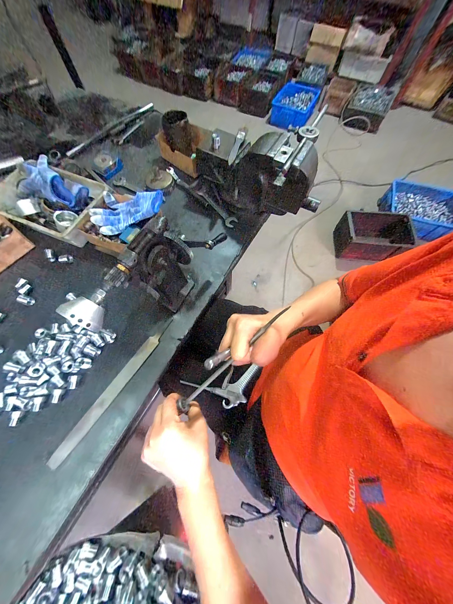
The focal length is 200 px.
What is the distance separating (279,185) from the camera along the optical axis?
481 mm

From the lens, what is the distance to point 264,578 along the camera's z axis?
0.479 m

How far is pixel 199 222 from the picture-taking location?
55.0 cm

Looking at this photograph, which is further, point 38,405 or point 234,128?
point 234,128

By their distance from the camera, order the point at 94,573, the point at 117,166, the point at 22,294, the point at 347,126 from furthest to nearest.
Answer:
the point at 347,126
the point at 117,166
the point at 22,294
the point at 94,573

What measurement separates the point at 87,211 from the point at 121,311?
0.843 feet

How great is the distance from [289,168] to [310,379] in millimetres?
410

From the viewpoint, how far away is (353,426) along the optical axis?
0.656 ft

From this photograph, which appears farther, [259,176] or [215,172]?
[215,172]

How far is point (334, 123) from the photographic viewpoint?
1.754 m

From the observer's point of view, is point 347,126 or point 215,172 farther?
point 347,126

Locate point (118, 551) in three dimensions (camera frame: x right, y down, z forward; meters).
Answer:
(-0.171, 0.396, 0.315)

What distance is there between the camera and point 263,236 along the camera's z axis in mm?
1511

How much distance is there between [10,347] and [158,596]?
0.479m

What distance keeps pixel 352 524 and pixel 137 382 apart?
357 mm

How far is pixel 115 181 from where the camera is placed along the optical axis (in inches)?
23.31

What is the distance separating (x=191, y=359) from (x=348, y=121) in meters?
2.357

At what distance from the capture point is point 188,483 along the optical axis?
244 millimetres

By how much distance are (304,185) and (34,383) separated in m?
0.683

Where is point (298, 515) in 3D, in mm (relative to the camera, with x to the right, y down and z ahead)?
(119, 354, 328)

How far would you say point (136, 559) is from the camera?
311mm

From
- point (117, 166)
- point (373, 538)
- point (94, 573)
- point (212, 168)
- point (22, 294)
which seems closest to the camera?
point (373, 538)

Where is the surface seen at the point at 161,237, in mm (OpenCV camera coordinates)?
(-108, -106, 328)
